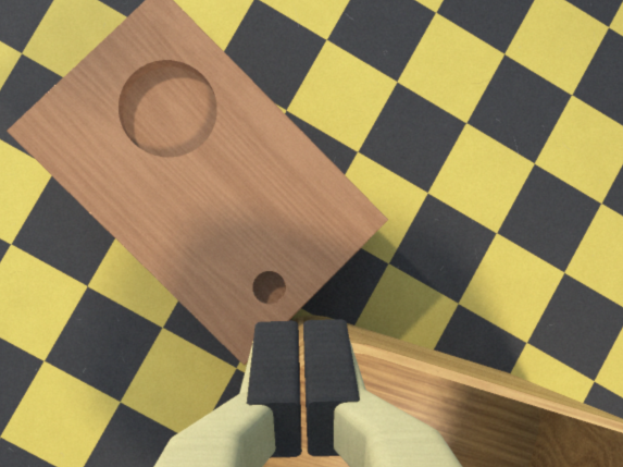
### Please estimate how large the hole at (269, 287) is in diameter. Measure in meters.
0.017

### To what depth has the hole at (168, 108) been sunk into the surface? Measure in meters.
0.008

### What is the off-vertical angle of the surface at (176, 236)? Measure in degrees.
90

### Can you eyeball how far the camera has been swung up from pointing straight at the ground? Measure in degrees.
7

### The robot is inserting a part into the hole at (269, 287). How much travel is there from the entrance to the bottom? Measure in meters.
0.010

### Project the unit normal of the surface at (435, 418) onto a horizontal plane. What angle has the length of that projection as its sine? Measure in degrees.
0

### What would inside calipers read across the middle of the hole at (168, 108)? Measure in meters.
0.051

